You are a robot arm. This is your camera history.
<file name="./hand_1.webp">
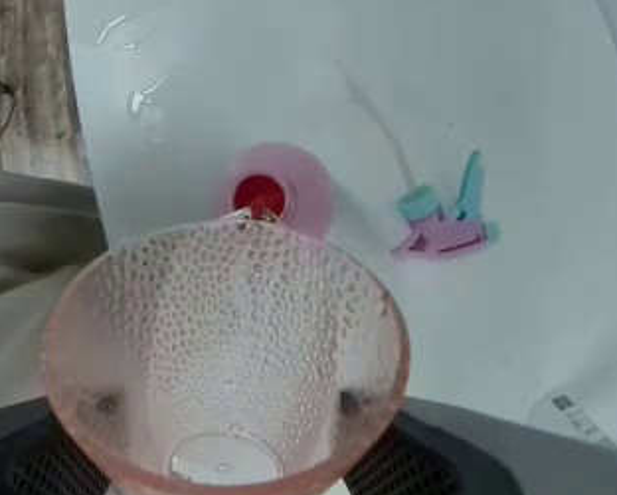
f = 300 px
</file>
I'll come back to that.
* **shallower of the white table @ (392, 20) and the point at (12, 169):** the white table @ (392, 20)
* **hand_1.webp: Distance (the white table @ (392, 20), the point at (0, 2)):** 85.1 in
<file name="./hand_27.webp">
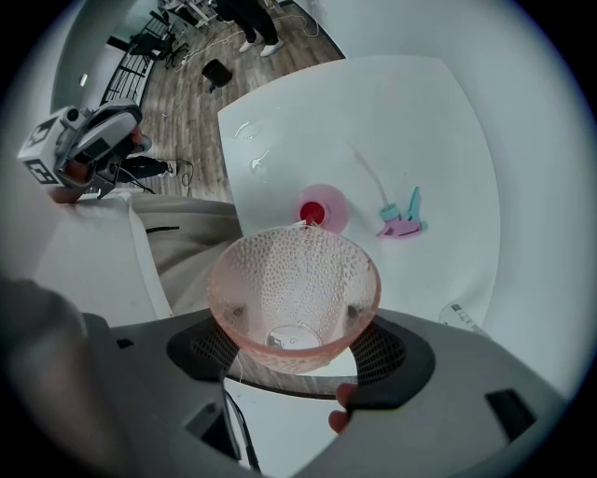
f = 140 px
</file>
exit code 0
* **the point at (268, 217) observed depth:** 11.2 in
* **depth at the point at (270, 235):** 3.6 in
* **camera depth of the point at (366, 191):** 9.0 in
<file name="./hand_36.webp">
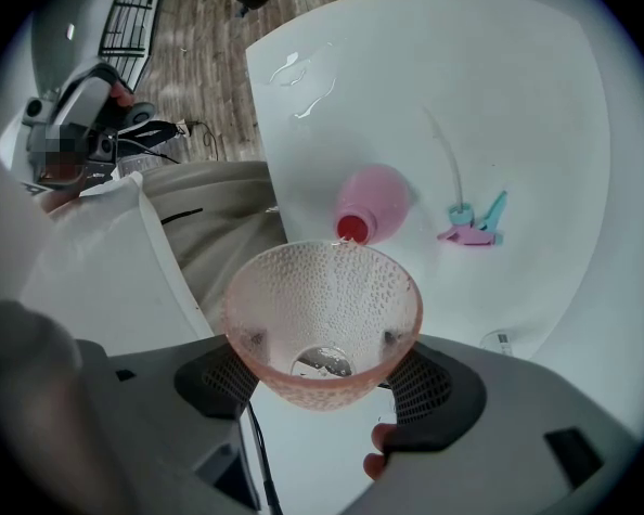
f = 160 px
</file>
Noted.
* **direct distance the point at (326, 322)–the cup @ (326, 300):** 0.7 in
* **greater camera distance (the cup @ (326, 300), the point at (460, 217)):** the point at (460, 217)
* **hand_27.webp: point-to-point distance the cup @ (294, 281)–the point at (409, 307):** 12.1 in
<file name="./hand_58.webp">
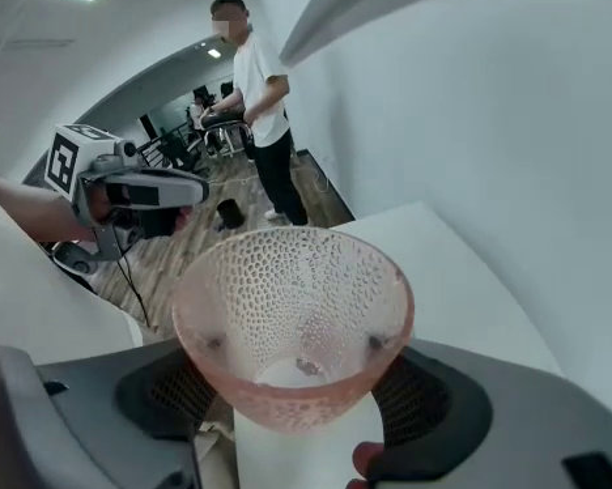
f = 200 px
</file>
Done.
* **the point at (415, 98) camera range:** 19.2 in
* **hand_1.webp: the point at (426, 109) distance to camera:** 9.9 in
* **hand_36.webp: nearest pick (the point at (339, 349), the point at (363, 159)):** the point at (339, 349)
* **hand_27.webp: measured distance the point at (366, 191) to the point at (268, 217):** 7.6 in
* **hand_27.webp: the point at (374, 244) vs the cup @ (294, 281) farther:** the point at (374, 244)
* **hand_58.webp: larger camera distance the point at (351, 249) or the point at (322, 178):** the point at (322, 178)
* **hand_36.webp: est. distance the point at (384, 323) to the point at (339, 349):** 1.7 in
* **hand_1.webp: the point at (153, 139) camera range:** 9.7 in
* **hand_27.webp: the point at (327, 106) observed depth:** 8.4 in
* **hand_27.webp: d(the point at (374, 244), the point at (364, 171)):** 5.2 in
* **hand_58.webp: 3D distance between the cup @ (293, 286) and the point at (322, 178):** 98.7 in
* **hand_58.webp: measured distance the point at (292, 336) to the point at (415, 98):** 28.3 in
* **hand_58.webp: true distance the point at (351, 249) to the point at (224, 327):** 2.8 in
